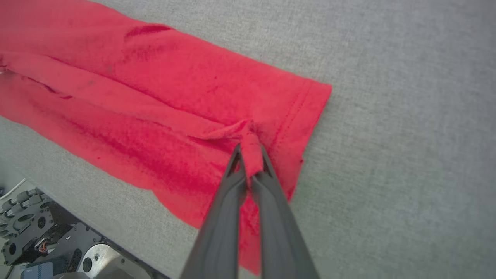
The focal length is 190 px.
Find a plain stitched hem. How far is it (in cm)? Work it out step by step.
Position in the image: (308, 116)
Edge pixels: (279, 130), (308, 141)
Span in pixels = sqrt((308 - 279)^2 + (141 - 130)^2) = 31 px
Physical span: about 2.0 cm
Distance from the camera = focal length * physical span / span in pixels = 190 * 2.0 / 31 = 12.3 cm
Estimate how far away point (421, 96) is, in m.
0.120
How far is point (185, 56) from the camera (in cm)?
14.5
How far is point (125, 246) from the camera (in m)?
0.162
